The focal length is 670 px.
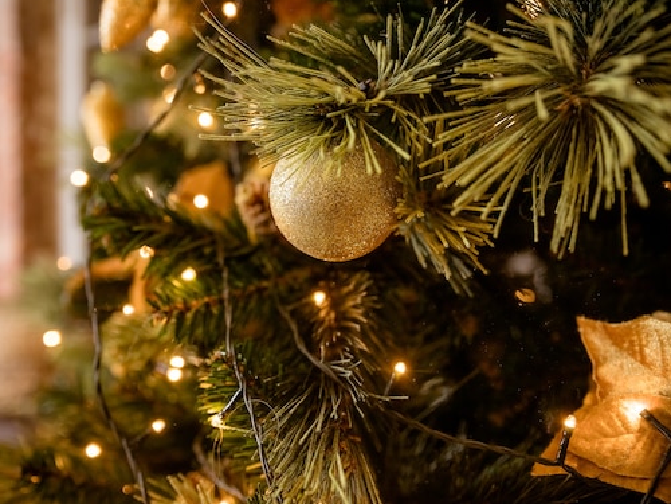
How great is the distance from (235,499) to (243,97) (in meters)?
0.27

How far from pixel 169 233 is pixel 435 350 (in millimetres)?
195

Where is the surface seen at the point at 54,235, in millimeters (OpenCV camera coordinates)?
(-524, -30, 1241)

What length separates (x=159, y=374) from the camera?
0.54 meters

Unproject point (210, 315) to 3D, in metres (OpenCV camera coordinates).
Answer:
(-0.08, 0.04, 0.45)

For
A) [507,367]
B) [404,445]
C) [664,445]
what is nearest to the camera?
[664,445]

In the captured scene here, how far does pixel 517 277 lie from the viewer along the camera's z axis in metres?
0.40

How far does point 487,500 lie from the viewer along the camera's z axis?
1.37 ft

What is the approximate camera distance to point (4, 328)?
101 centimetres

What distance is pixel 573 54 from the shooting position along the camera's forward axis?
10.6 inches

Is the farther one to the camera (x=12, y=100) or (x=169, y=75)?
(x=12, y=100)

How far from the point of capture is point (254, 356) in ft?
1.35

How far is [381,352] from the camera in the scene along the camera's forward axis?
0.43 m

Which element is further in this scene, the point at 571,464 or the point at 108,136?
the point at 108,136

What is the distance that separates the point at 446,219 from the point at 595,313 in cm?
11

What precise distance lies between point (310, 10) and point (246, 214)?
20 cm

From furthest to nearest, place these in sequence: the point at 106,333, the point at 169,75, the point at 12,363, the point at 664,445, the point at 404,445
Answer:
1. the point at 12,363
2. the point at 169,75
3. the point at 106,333
4. the point at 404,445
5. the point at 664,445

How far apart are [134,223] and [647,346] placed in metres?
0.32

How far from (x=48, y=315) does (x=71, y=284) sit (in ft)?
0.51

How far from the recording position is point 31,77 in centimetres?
119

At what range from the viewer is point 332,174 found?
32 centimetres

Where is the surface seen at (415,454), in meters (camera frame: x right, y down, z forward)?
(0.05, 0.14, 0.46)

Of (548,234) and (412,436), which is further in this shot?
(412,436)
